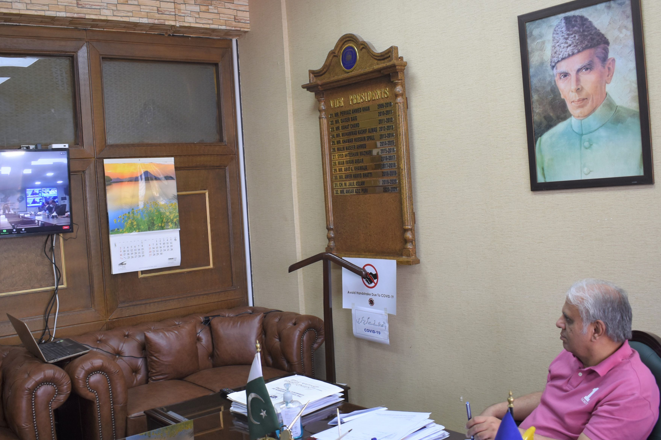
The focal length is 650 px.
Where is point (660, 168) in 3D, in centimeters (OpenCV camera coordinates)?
(130, -20, 263)

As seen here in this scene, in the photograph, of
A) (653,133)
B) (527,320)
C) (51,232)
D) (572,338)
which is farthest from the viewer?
(51,232)

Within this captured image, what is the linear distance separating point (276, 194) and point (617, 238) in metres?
2.42

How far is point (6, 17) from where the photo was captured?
3832mm

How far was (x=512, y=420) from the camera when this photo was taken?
1.38 meters

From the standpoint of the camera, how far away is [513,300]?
3.17 meters

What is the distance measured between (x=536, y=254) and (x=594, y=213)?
1.11 feet

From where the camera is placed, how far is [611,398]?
205 centimetres

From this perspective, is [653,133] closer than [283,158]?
Yes

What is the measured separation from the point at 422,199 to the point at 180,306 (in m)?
1.98

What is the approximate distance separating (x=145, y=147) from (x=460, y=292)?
235 centimetres

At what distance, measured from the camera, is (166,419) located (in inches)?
104

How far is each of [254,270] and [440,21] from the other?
2.31 m

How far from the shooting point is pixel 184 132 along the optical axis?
15.2ft

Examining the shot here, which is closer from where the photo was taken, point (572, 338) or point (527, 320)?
point (572, 338)

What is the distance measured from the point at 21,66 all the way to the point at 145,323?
182cm

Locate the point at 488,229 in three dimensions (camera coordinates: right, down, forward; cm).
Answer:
(78, 5, 326)

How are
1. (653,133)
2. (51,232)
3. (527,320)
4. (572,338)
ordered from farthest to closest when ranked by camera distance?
(51,232), (527,320), (653,133), (572,338)

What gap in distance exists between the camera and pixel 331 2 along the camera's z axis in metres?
4.05

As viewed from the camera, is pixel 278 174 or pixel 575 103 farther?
pixel 278 174

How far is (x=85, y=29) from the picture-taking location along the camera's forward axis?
13.7 feet

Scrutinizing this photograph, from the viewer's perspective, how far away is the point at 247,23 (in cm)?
474

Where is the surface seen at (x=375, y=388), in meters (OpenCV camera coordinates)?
(0.27, 1.02, 3.94)
